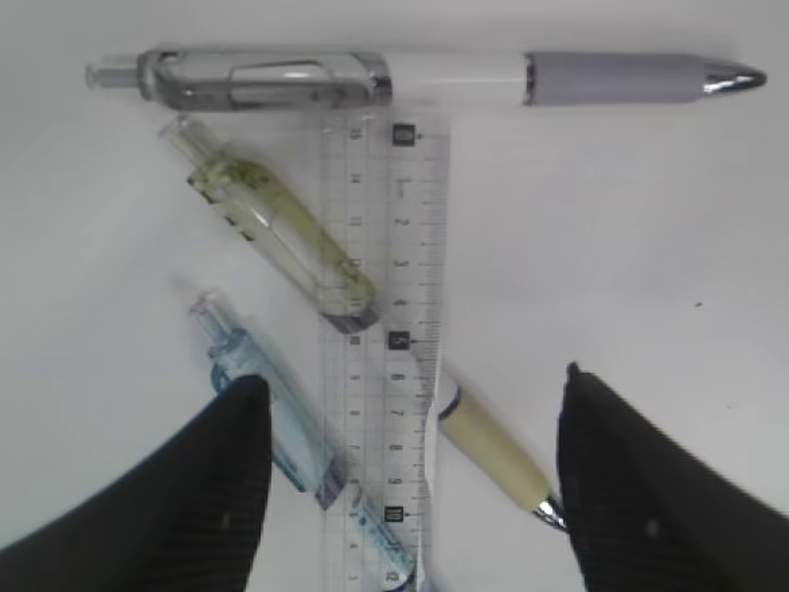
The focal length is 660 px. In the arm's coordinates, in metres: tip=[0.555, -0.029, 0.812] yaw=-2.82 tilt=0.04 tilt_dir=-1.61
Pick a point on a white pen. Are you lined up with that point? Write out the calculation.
White pen: at (190, 80)
Going straight down, the gripper lands at: (411, 313)
Offset right in the image ≈ -0.047 m
Offset up in the image ≈ 0.057 m
Image right, in the arm's axes = (cos(yaw), sin(yaw)) = (cos(-2.82), sin(-2.82)) = (-0.949, -0.316)
Image up, in the arm's axes = (-sin(yaw), cos(yaw)) = (0.316, -0.949)
Move = offset right × image right + offset up × image up = -0.047 × (-0.949, -0.316) + 0.057 × (0.316, -0.949) = (0.063, -0.039) m
New position = tip + move = (0.555, -0.029) + (0.063, -0.039) = (0.618, -0.068) m
Distance to move = √(0.063² + (-0.039)²) = 0.074 m
Lined up (within 0.02 m)? 0.074 ≥ 0.02, so no
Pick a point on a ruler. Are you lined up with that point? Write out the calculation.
Ruler: at (383, 158)
Going straight down, the gripper lands at: (411, 313)
Offset right in the image ≈ -0.007 m
Offset up in the image ≈ 0.038 m
Image right, in the arm's axes = (cos(yaw), sin(yaw)) = (cos(-2.82), sin(-2.82)) = (-0.949, -0.316)
Image up, in the arm's axes = (-sin(yaw), cos(yaw)) = (0.316, -0.949)
Move = offset right × image right + offset up × image up = -0.007 × (-0.949, -0.316) + 0.038 × (0.316, -0.949) = (0.019, -0.034) m
New position = tip + move = (0.555, -0.029) + (0.019, -0.034) = (0.574, -0.063) m
Distance to move = √(0.019² + (-0.034)²) = 0.039 m
Lined up (within 0.02 m)? 0.039 ≥ 0.02, so no
